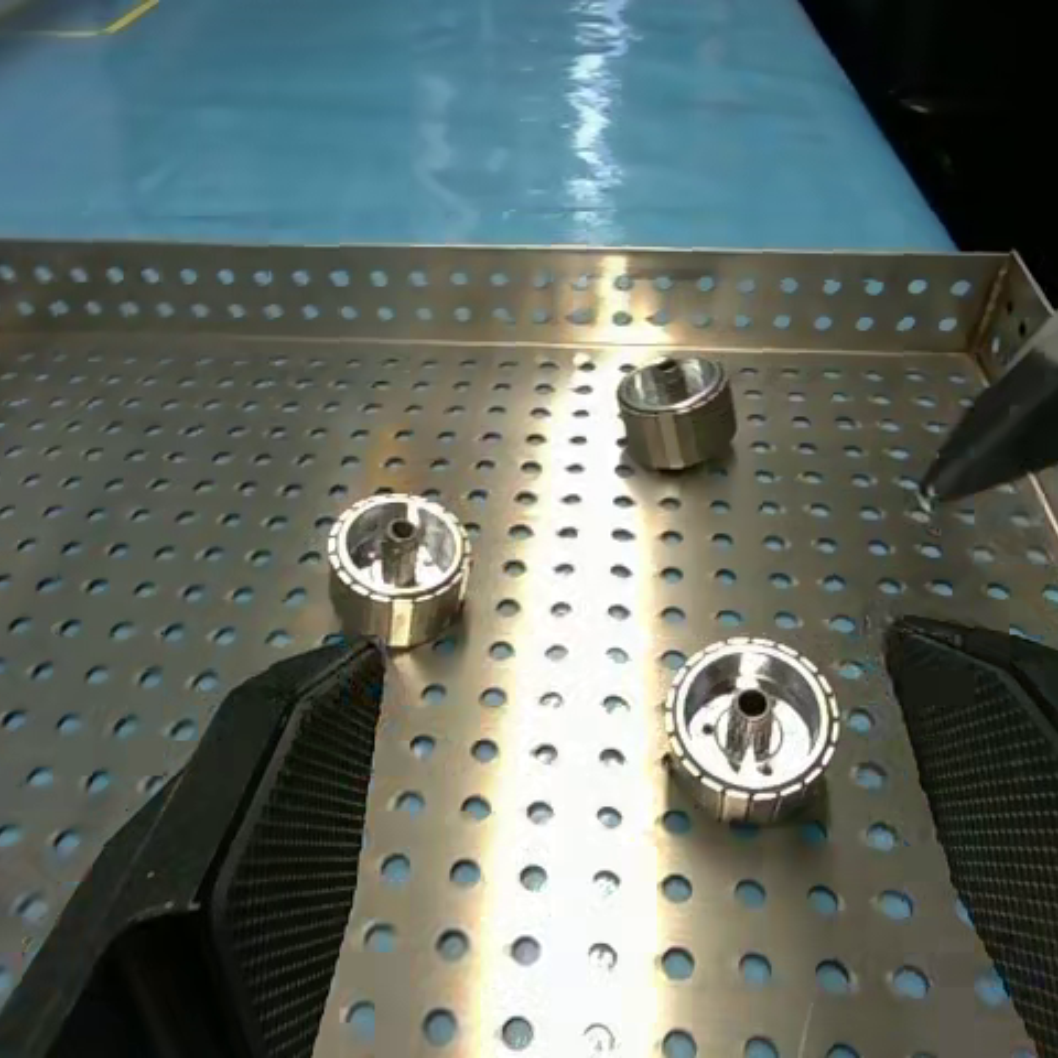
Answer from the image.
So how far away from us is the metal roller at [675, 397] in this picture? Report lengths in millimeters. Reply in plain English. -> From the lens, the metal roller at [675, 397] is about 272 mm away.
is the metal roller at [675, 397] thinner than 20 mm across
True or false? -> false
